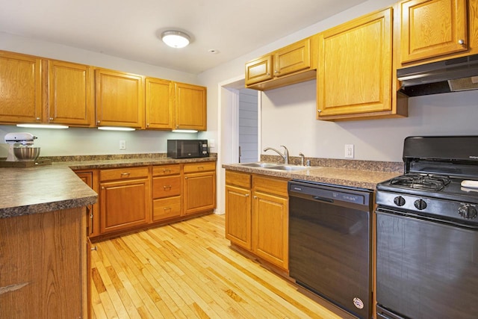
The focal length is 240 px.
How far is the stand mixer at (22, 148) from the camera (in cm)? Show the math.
Edge pixels: (8, 147), (39, 147)
Actual size: about 31.4 cm
Size in pixels = 39 - 8 = 31 px
Distance from the camera = focal length * actual size / size in pixels = 240 * 31.4 / 31 = 243.1 cm
